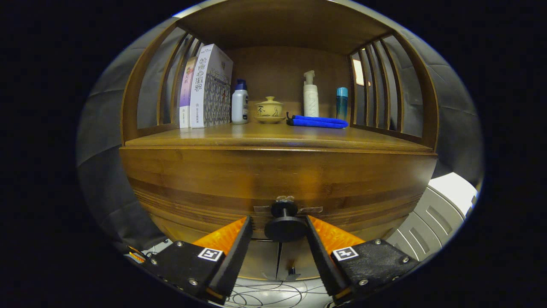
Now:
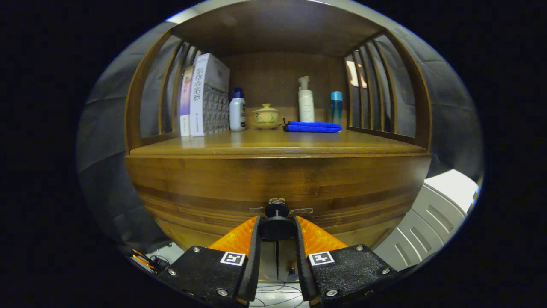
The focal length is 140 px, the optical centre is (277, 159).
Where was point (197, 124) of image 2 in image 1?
[197, 115]
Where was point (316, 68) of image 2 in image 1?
[322, 64]
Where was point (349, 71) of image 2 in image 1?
[355, 69]
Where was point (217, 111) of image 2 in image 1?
[219, 103]
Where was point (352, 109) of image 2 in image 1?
[356, 106]
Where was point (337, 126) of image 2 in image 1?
[343, 122]
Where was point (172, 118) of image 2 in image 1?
[171, 110]
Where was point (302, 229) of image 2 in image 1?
[316, 228]
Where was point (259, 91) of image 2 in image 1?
[262, 84]
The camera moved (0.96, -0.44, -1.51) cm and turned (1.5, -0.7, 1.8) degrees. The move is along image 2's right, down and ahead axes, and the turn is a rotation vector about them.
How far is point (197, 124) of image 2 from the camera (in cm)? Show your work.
In image 1: (197, 115)
Lens distortion: too large to triangulate
Depth ≈ 26.7 cm
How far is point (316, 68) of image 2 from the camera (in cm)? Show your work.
In image 1: (322, 64)
Lens distortion: too large to triangulate
Depth ≈ 39.5 cm
